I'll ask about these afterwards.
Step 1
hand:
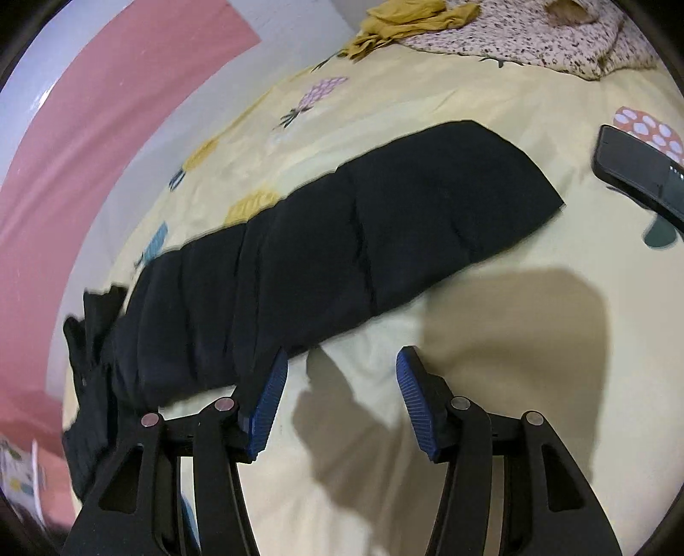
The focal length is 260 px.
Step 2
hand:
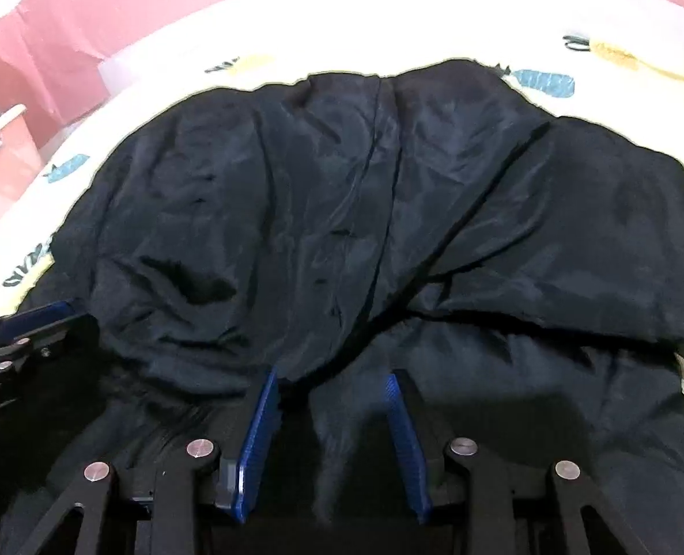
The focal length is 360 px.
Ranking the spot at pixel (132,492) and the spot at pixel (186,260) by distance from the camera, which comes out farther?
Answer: spot at pixel (186,260)
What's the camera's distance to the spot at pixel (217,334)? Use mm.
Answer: 129
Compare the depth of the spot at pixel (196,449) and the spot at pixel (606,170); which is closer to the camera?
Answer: spot at pixel (196,449)
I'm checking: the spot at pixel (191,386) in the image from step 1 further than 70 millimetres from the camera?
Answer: yep
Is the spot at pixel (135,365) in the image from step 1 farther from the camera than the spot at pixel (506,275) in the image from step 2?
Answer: yep
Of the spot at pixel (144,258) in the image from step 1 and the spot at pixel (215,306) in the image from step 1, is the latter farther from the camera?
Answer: nope
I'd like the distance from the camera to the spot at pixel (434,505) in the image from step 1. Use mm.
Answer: 78
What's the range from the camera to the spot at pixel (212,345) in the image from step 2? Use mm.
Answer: 129
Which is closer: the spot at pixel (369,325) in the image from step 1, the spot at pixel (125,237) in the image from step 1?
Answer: spot at pixel (369,325) in the image from step 1
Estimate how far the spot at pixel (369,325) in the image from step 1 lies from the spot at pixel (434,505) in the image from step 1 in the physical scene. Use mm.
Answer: 97
